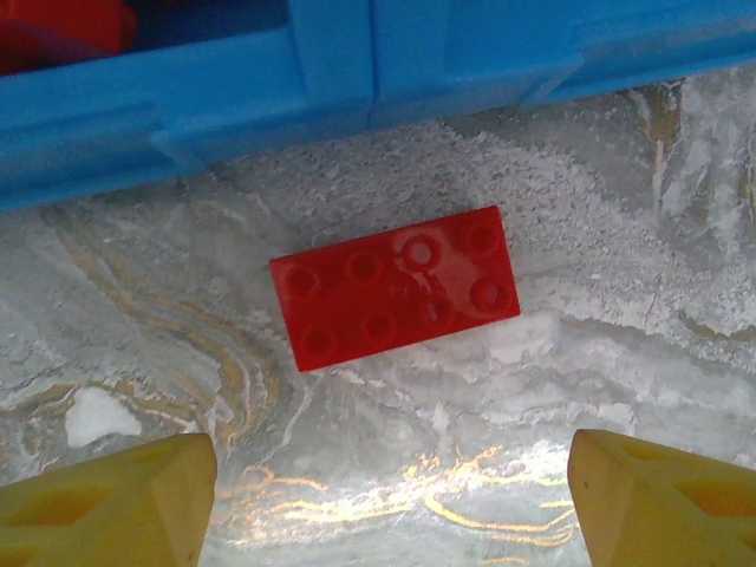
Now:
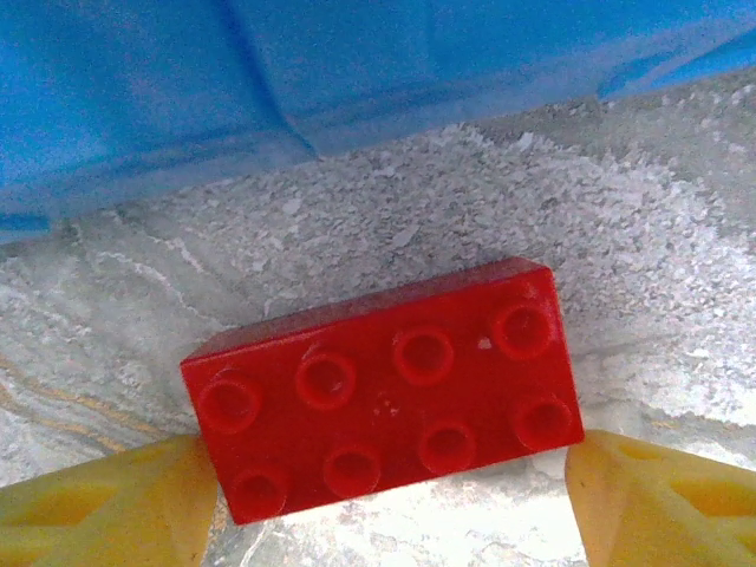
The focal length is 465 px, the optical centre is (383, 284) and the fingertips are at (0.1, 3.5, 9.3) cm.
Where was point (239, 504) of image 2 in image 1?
[305, 352]
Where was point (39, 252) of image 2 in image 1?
[157, 199]
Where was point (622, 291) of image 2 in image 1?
[544, 234]
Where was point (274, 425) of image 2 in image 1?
[330, 299]
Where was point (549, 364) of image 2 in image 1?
[497, 260]
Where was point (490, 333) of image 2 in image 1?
[463, 241]
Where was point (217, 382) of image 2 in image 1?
[296, 269]
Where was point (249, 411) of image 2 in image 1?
[315, 287]
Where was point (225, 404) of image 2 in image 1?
[298, 284]
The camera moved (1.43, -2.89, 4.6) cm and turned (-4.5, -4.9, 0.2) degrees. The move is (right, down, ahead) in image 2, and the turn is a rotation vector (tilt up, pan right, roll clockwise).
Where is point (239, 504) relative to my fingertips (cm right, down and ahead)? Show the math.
Match in image 1: (305, 352)
Lens distortion: small
With the camera's turn undone = (305, 352) rotated by (4.5, 4.9, -0.2) degrees = (346, 315)
Shift in y = 315 - 504 = -189 px
Pixels from centre = 315 - 284 = 31 px
Depth = (focal length * move down - pixels from centre * move ahead) / shift = (465 * (-2.89) - 31 * 4.6) / (-189) = (-1343.85 - 142.6) / (-189) = -1486.45 / (-189) = 7.9 cm
Right of the camera = (x - centre x) * depth / focal length = (239 - 383) * 7.9 / 465 = -2.4 cm
Down from the camera = (y - centre y) * depth / focal length = (504 - 284) * 7.9 / 465 = 3.7 cm
From the fingertips = (right, down, depth) - fingertips = (-2.4, 3.7, 7.9) - (0.1, 3.5, 9.3) = (-2.5, 0.2, -1.4) cm
Would closing now pinch that exact spot? maybe
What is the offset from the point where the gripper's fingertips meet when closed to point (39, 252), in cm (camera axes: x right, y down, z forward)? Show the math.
Match in image 1: (157, 199)
Lens distortion: small
With the camera's turn undone = (157, 199) rotated by (4.5, 4.9, -0.2) degrees = (201, 165)
Shift in x = 201 - 39 = 162 px
Pixels from centre = 201 - 383 = -182 px
Depth = (focal length * move right - pixels from centre * move ahead) / shift = (465 * 1.43 - (-182) * 4.6) / 162 = (664.95 - (-837.2)) / 162 = 1502.15 / 162 = 9.3 cm
Right of the camera ≈ -7.0 cm
Down from the camera ≈ -0.6 cm
From the fingertips = (right, down, depth) - fingertips = (-7.0, -0.6, 9.3) - (0.1, 3.5, 9.3) = (-7.1, -4.1, 0.0) cm
Would closing now pinch that exact spot? no
